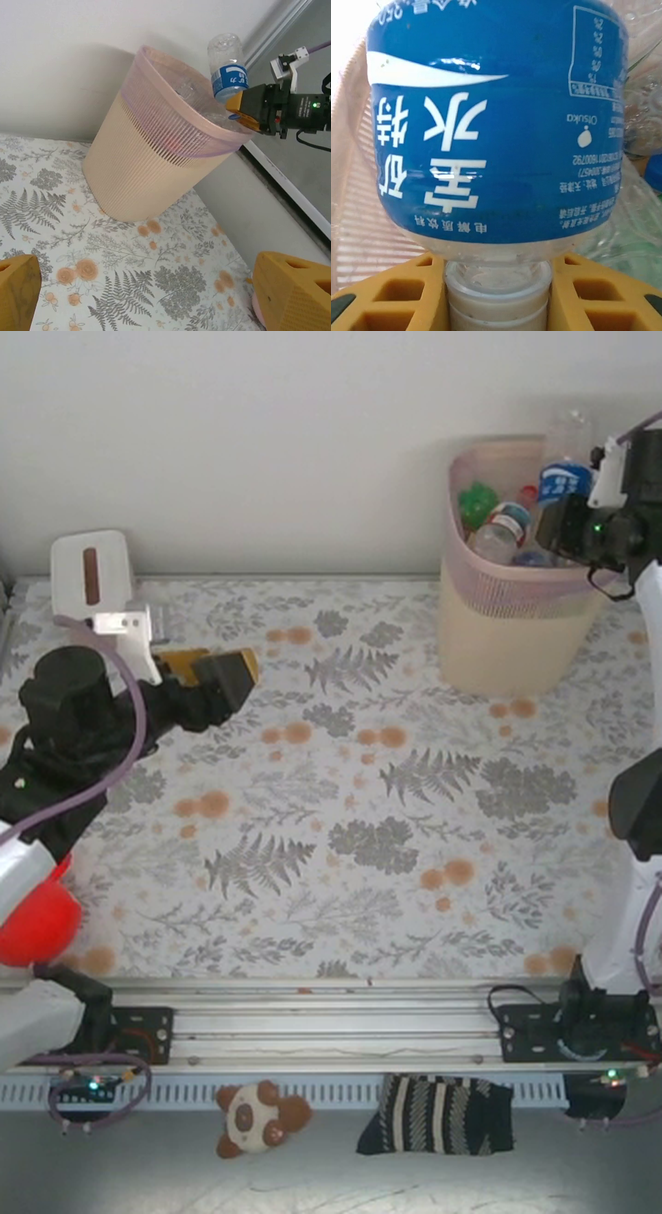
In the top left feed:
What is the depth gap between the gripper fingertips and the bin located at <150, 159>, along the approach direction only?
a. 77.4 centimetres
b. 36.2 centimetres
b
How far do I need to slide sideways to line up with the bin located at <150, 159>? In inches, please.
0.4 inches right
